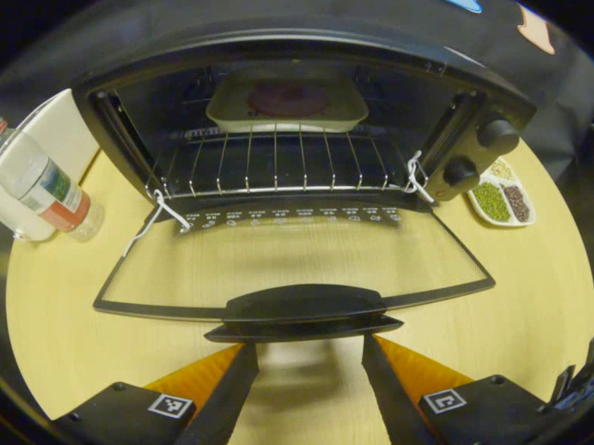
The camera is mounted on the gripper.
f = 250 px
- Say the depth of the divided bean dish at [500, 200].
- 24.8 cm
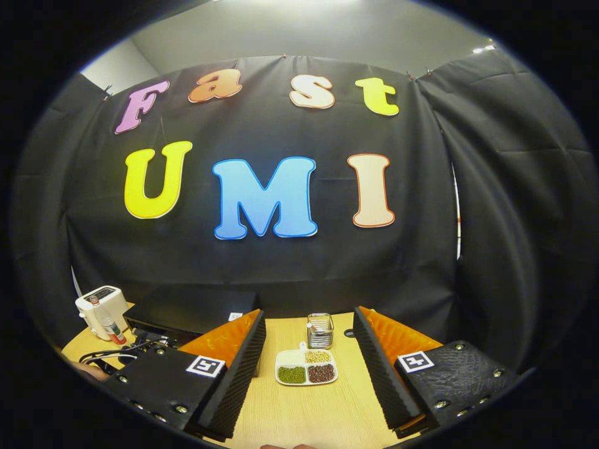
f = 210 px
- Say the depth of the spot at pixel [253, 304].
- 48.2 cm
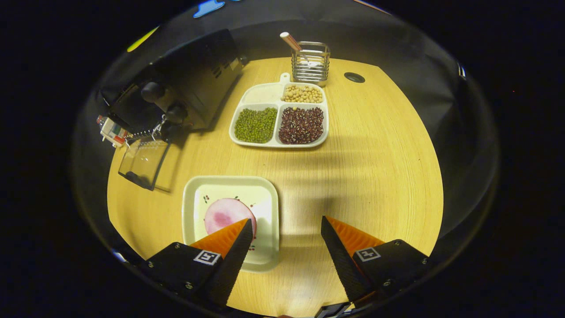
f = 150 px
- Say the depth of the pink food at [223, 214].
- 16.5 cm
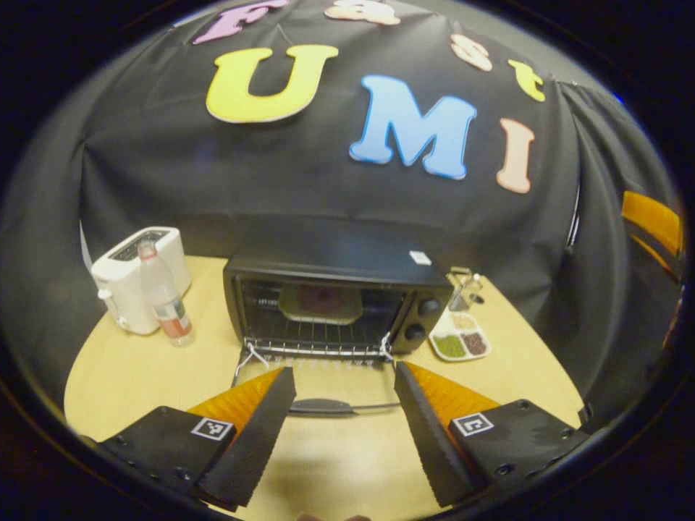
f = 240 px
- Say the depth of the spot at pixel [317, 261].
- 33.4 cm
